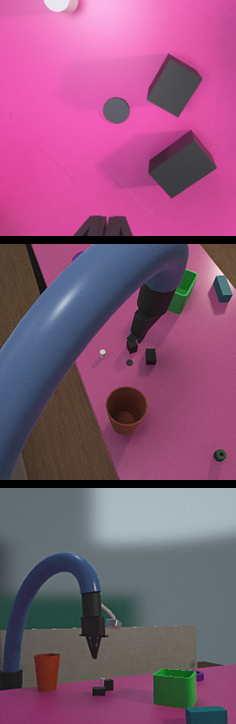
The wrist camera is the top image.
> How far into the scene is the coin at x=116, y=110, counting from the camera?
Close to 207 millimeters.
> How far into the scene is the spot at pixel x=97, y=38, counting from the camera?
Close to 197 millimeters.
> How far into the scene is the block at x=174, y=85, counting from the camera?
Close to 167 millimeters.
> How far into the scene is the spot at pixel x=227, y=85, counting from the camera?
Close to 194 millimeters.
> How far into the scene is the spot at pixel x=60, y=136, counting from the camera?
Close to 221 millimeters.
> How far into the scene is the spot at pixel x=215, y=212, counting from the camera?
Close to 223 millimeters.
